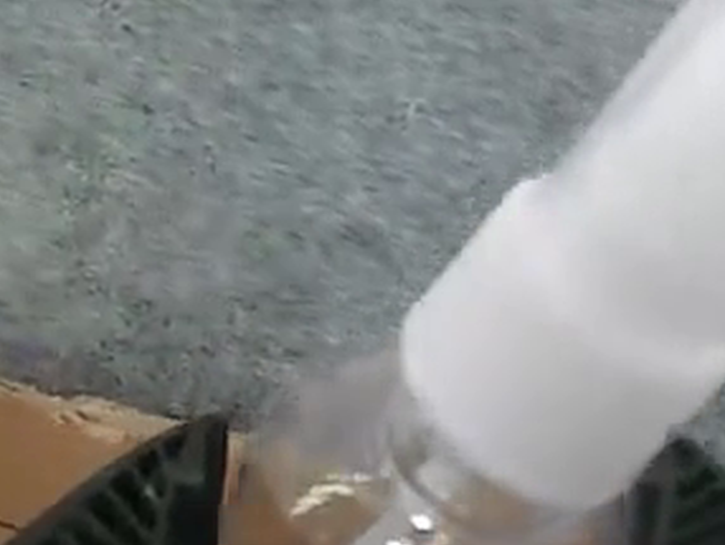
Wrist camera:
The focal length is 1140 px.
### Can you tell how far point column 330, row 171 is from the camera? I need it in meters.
0.304 m

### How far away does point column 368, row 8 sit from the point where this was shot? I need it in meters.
0.330 m

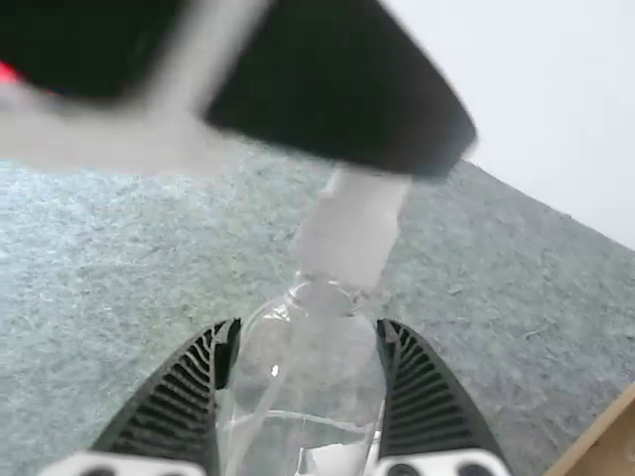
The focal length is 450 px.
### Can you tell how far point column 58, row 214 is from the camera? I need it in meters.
0.338 m

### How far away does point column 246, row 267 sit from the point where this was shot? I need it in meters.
0.314 m

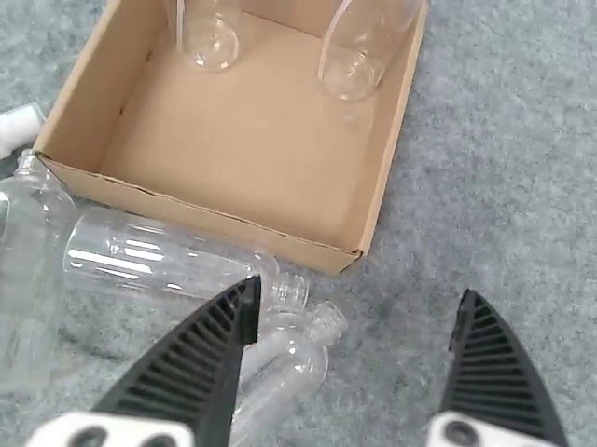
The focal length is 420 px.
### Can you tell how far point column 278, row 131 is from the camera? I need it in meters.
0.272 m

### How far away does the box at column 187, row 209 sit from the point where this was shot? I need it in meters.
0.200 m

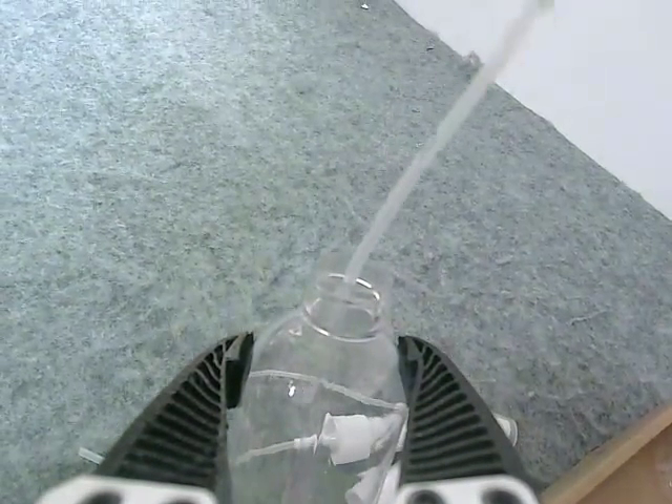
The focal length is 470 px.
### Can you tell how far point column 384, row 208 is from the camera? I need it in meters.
0.313 m

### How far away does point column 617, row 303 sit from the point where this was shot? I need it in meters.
0.312 m

